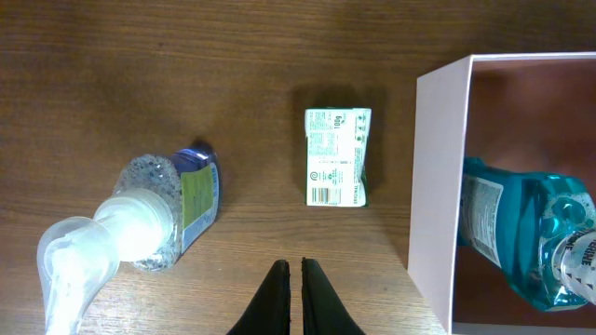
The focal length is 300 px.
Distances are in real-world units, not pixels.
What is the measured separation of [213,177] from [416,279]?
204 millimetres

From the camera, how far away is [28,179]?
1.008ft

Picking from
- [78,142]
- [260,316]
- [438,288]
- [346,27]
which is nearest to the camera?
[260,316]

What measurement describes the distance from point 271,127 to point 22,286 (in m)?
0.321

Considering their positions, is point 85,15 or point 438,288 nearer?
point 438,288

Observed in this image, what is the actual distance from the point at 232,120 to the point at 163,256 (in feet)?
0.457

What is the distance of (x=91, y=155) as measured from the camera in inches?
11.84

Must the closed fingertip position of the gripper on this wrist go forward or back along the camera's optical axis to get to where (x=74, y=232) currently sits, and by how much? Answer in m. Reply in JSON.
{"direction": "forward", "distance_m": 0.038}

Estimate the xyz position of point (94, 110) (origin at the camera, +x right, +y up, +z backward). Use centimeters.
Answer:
(-20.0, 5.7, -29.4)

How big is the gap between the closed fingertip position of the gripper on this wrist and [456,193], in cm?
14.0

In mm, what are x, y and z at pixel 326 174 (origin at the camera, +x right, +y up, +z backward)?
(24, -5, -262)

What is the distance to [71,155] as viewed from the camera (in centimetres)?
30.2

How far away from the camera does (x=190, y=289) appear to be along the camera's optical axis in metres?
0.315

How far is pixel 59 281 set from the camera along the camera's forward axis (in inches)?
5.27

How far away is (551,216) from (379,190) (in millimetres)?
150

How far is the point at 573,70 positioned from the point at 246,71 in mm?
294

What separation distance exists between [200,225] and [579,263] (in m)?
0.231

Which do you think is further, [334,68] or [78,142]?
[78,142]

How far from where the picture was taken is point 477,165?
0.231 metres

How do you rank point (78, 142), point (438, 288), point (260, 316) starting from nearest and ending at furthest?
point (260, 316)
point (438, 288)
point (78, 142)

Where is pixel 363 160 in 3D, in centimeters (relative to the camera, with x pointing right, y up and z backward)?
(5.6, 0.7, -26.2)

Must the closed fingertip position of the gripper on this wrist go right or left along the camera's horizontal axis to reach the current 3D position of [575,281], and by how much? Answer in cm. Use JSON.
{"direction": "right", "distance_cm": 12.2}

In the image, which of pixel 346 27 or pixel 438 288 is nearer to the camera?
pixel 438 288

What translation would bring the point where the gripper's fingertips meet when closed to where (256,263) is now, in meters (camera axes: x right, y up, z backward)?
(-0.042, -0.064, -0.213)

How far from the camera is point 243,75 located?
28.3 cm

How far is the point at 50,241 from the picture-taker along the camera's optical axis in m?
0.134

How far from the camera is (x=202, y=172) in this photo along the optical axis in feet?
0.796
